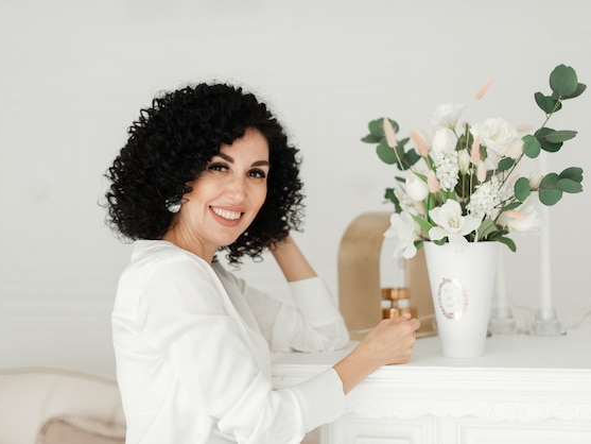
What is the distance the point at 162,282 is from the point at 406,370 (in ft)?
1.71

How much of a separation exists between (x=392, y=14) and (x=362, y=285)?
65.9 inches

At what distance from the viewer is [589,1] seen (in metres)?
3.09

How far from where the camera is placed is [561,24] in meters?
3.10

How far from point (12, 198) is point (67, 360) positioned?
2.77ft

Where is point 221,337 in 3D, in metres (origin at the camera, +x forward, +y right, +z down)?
(1.41, -0.14, 0.21)

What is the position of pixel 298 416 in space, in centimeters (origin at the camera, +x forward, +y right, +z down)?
(142, 1, 37)

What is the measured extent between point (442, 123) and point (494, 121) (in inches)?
5.5

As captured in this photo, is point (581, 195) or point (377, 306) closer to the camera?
point (377, 306)

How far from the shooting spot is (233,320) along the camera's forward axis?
152 cm

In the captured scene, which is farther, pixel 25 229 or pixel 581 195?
pixel 25 229

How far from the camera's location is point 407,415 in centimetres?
154

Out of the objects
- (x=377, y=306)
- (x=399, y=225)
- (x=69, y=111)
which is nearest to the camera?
(x=399, y=225)

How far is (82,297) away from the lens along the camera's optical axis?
3635 millimetres

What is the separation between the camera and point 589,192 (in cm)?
311

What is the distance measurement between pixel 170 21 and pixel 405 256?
7.63 ft

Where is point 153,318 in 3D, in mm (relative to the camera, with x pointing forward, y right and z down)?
(1432, -267, 181)

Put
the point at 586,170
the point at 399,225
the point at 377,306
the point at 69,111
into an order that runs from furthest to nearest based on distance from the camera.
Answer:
1. the point at 69,111
2. the point at 586,170
3. the point at 377,306
4. the point at 399,225

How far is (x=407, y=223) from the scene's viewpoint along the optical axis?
1659mm

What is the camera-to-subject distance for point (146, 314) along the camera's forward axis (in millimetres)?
1443

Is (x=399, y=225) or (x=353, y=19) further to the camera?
(x=353, y=19)

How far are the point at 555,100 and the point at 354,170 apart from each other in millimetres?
1755

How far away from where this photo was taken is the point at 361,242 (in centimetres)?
201
